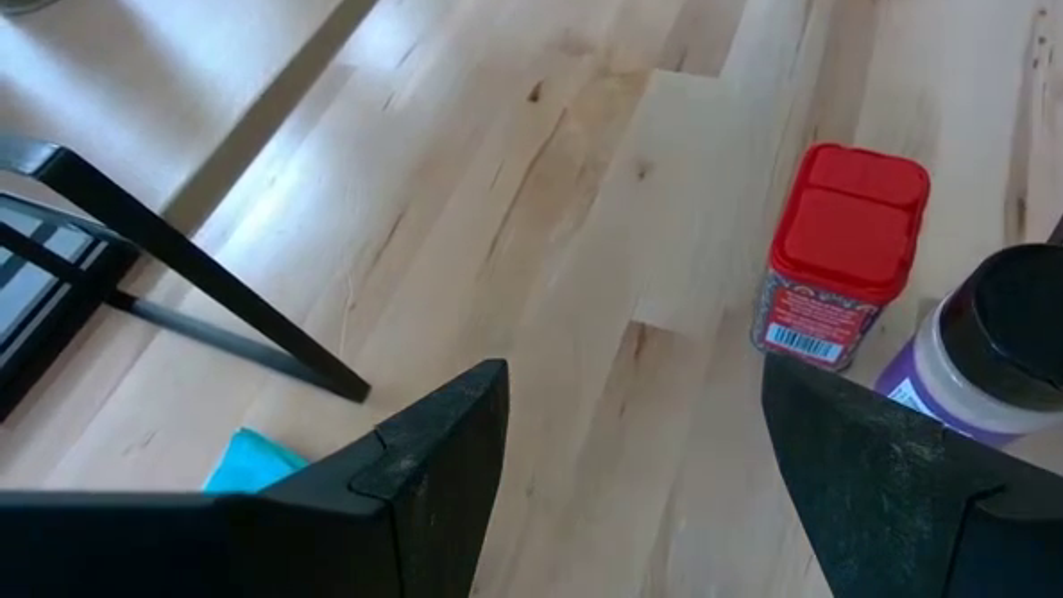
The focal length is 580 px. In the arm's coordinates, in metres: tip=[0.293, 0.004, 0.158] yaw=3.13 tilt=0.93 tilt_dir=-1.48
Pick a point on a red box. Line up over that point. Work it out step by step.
Red box: pixel (845, 240)
Where the gripper would land: (655, 533)
Gap right in the image ≈ 0.077 m
Gap up in the image ≈ 0.081 m
Image right, in the arm's axes = (cos(yaw), sin(yaw)) = (cos(3.13), sin(3.13)) = (-1.000, 0.012)
Image up, in the arm's axes = (-sin(yaw), cos(yaw)) = (-0.012, -1.000)
Move = gap right · image right + gap up · image up = 0.077 · (-1.000, 0.012) + 0.081 · (-0.012, -1.000) = (-0.078, -0.080) m
Target = tip + move = (0.293, 0.004) + (-0.078, -0.080) = (0.215, -0.076) m
Length of the move = √((-0.078)² + (-0.080)²) = 0.112 m
Lined up before moving (within 0.02 m)? 0.112 ≥ 0.02, so no
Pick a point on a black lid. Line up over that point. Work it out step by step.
Black lid: pixel (1044, 314)
Where the gripper would land: (655, 533)
Gap right in the image ≈ 0.112 m
Gap up in the image ≈ 0.033 m
Image right, in the arm's axes = (cos(yaw), sin(yaw)) = (cos(3.13), sin(3.13)) = (-1.000, 0.012)
Image up, in the arm's axes = (-sin(yaw), cos(yaw)) = (-0.012, -1.000)
Move = gap right · image right + gap up · image up = 0.112 · (-1.000, 0.012) + 0.033 · (-0.012, -1.000) = (-0.112, -0.032) m
Target = tip + move = (0.293, 0.004) + (-0.112, -0.032) = (0.181, -0.028) m
Length of the move = √((-0.112)² + (-0.032)²) = 0.116 m
Lined up before moving (within 0.02 m)? 0.116 ≥ 0.02, so no
